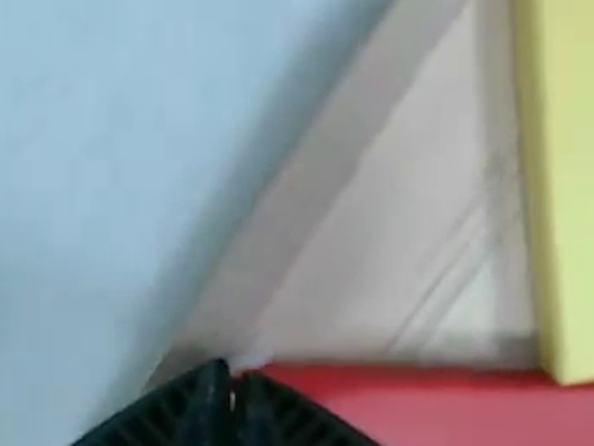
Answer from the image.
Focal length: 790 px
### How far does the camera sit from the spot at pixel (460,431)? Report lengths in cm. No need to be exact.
around 15 centimetres

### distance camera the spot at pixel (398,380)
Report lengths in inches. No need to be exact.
around 6 inches

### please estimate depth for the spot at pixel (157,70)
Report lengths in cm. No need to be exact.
around 14 centimetres

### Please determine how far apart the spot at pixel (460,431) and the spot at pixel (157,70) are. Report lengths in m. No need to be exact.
around 0.09 metres

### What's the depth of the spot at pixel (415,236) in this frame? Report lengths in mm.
around 151 millimetres

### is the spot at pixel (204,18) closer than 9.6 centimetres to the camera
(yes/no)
no

